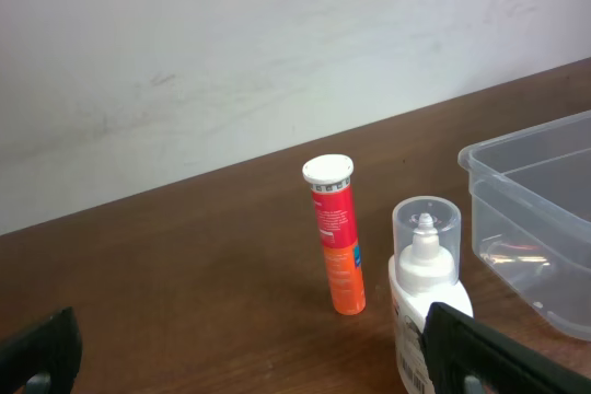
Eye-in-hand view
[request] Someone meant to say 'the left one' of the white cap located at (x=327, y=169) and the white bottle located at (x=425, y=284), as the camera sees them, but said 'the right one' by mistake. Which did they intend, the white bottle located at (x=425, y=284) or the white cap located at (x=327, y=169)?
[reply] the white cap
[request] Which side of the white cap located at (x=327, y=169) would I tap, right or left as seen in the image, to move it farther from the white bottle located at (x=425, y=284)?
[reply] right
